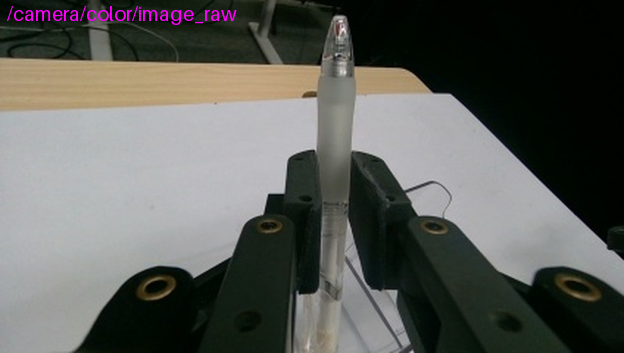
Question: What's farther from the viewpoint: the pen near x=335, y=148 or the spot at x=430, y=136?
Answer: spot at x=430, y=136

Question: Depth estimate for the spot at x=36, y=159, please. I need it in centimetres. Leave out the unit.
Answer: 22.2

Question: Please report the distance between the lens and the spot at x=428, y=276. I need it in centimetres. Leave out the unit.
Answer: 6.3

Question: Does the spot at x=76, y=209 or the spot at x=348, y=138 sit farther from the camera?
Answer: spot at x=76, y=209

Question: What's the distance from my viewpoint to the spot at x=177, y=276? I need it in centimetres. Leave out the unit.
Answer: 6.3

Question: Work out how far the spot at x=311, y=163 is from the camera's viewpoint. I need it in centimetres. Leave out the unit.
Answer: 10.0

